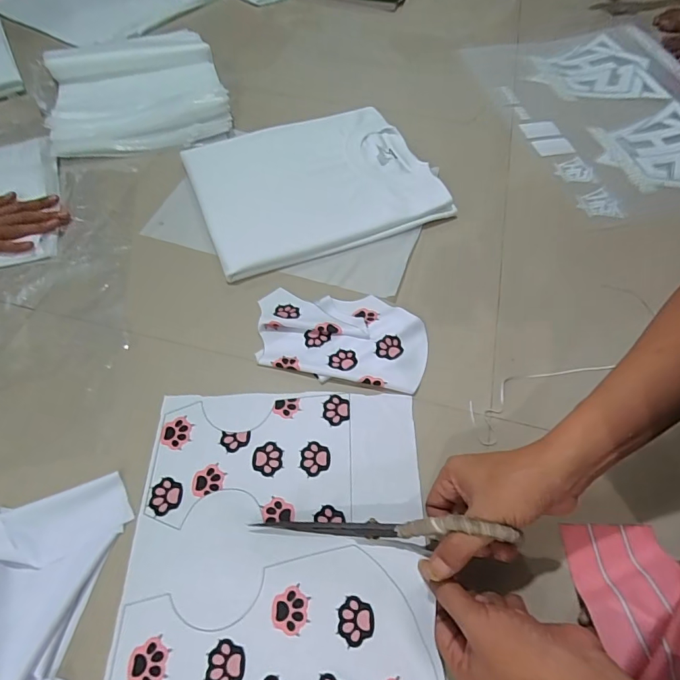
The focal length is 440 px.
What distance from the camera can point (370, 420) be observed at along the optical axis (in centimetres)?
51.0

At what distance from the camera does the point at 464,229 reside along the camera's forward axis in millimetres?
693

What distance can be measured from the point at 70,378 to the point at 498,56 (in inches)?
41.91

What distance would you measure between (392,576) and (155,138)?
0.771m

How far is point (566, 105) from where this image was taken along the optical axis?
2.993 ft

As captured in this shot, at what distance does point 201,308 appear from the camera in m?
0.588

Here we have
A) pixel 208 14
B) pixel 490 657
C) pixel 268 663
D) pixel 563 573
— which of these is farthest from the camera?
pixel 208 14

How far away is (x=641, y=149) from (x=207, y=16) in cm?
111.4

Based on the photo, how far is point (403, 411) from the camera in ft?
1.691

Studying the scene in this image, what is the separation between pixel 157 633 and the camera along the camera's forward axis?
39.0 cm

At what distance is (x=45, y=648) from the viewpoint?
37.9 cm

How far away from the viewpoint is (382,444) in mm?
495

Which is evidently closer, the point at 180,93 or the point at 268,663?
the point at 268,663

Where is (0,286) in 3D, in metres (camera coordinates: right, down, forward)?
(-0.450, -0.070, 0.581)

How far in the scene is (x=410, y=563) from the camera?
1.318ft

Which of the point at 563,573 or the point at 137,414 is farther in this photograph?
the point at 137,414

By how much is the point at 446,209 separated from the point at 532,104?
0.422 metres

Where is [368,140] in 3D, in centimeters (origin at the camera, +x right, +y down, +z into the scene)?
(4.9, -35.0, 76.9)

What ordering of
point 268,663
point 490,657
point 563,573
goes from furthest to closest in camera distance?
1. point 563,573
2. point 268,663
3. point 490,657

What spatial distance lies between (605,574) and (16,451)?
1.996 ft

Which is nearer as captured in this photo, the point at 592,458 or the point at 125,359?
the point at 592,458

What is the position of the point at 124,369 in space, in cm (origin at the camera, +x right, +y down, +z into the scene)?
(-26.5, 3.7, 53.8)

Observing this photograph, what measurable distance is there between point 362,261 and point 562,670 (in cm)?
51.4
